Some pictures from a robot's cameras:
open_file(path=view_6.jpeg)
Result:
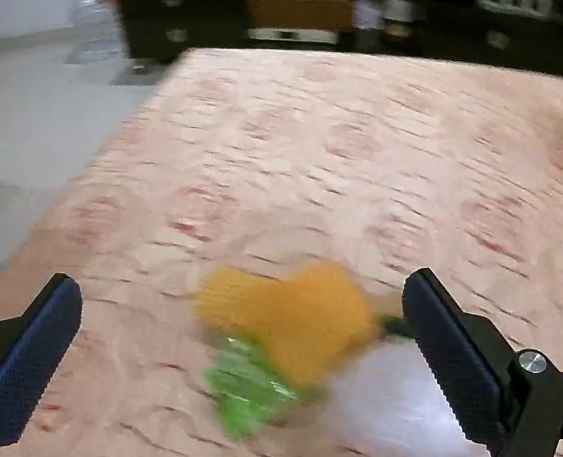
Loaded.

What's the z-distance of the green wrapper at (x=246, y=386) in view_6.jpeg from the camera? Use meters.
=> 0.22 m.
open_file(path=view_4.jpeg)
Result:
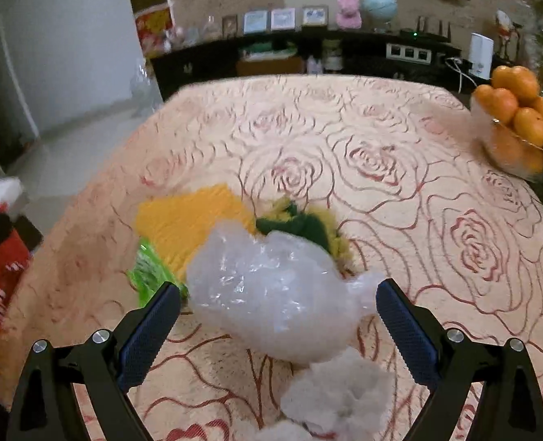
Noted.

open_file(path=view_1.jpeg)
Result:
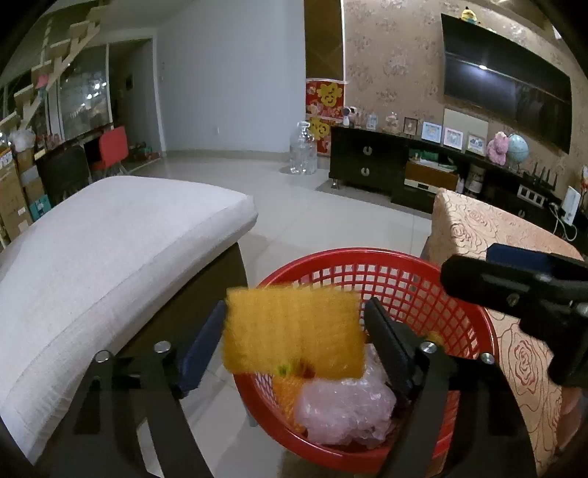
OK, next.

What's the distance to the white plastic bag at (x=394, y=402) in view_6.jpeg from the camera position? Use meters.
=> 0.17 m.
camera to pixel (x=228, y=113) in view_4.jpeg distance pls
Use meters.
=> 0.38 m.
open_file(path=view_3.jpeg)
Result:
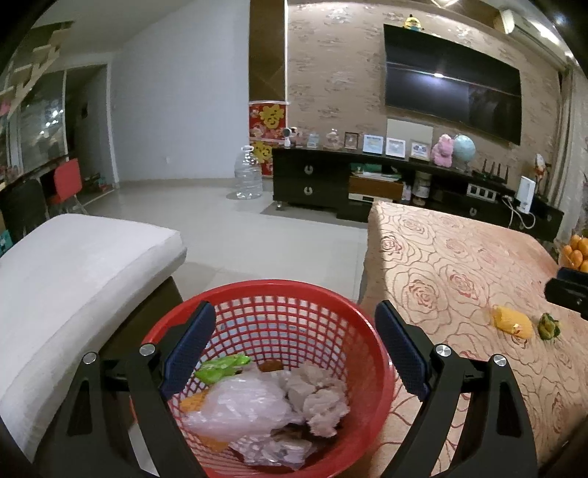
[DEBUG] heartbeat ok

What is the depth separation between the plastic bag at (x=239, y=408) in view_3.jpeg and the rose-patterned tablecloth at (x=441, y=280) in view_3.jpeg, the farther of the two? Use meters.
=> 0.18 m.
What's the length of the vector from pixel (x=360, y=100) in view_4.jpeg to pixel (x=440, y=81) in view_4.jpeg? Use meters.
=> 0.97 m.
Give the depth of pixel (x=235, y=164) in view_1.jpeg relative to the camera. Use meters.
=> 2.12 m.
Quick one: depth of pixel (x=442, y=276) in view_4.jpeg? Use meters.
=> 0.16 m.
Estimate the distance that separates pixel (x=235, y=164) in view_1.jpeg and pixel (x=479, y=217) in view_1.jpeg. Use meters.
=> 2.12 m.
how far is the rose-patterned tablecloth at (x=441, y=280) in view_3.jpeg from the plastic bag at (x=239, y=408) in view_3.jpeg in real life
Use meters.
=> 0.35 m.
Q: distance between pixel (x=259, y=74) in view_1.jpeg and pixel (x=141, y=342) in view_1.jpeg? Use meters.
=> 2.24 m.
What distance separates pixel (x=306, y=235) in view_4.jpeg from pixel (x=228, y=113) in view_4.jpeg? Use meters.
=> 0.31 m.
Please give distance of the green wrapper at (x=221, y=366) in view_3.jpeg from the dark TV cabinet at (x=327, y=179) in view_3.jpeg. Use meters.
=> 1.33 m.
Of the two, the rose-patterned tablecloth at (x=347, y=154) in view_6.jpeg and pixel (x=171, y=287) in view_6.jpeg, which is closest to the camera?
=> Pixel (x=171, y=287) in view_6.jpeg.
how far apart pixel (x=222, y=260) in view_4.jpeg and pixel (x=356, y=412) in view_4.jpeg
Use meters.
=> 0.09 m.
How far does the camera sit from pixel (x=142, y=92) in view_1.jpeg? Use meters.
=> 2.38 m.
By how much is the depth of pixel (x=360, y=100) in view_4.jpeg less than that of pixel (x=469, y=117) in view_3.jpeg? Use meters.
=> 0.71 m.
